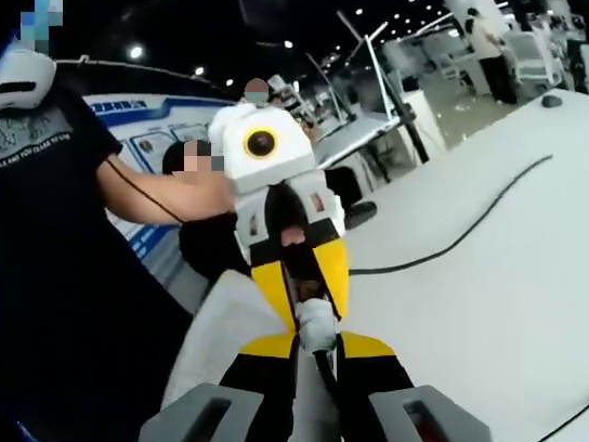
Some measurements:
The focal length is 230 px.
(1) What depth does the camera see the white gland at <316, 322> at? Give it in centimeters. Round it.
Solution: 11 cm
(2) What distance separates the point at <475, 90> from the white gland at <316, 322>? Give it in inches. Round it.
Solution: 175 in
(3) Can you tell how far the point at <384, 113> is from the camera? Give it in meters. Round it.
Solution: 0.52 m
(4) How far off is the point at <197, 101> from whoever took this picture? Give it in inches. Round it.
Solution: 110 in
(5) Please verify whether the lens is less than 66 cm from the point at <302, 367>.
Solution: yes
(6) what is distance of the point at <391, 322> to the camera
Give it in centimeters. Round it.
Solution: 27 cm
